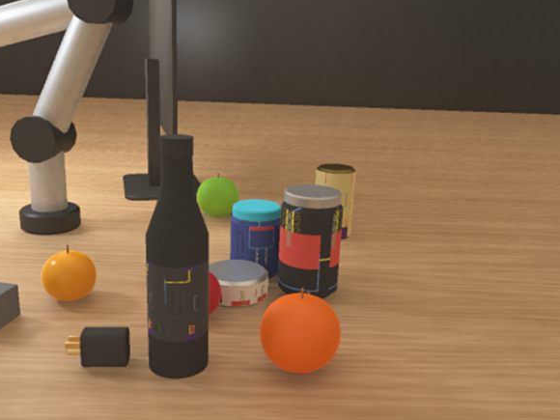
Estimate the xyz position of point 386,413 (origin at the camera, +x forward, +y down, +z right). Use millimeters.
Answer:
(511, 183, 96)

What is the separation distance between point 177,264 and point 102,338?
11.4 cm

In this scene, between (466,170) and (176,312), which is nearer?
(176,312)

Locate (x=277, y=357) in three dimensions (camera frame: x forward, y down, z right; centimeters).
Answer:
(54.5, 14.2, -0.2)

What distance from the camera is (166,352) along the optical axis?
542mm

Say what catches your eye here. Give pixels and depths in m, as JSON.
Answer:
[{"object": "jar", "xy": [310, 239], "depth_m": 0.709}, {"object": "monitor", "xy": [158, 90], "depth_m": 1.192}]

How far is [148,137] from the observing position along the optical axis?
1222mm

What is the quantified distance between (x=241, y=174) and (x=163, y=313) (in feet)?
3.069

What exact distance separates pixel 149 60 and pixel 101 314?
662mm

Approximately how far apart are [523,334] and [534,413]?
0.163 m

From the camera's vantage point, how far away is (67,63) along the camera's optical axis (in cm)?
87.2

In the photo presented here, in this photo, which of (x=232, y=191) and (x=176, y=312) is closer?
(x=176, y=312)

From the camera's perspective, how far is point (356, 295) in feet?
2.479

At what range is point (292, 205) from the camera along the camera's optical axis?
2.340ft

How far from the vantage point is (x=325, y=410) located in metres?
0.511

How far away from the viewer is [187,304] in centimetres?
53.1

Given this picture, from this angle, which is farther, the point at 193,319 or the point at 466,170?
the point at 466,170

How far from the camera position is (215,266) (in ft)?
2.425
